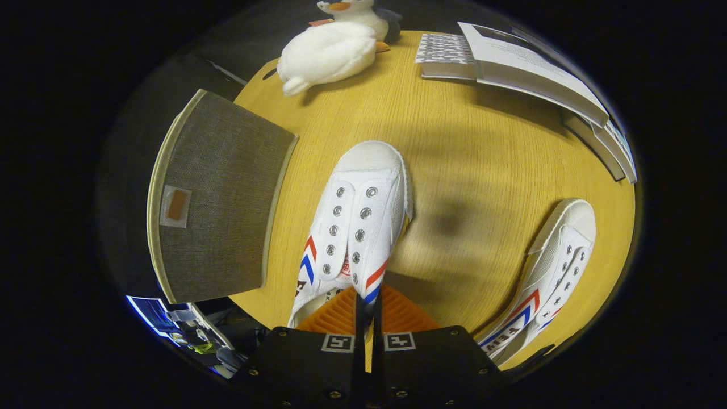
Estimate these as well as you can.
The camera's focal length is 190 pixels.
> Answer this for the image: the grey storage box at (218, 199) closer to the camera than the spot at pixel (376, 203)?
nope
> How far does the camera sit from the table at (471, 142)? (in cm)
16.9 cm
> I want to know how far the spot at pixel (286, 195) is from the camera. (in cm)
24.0 cm
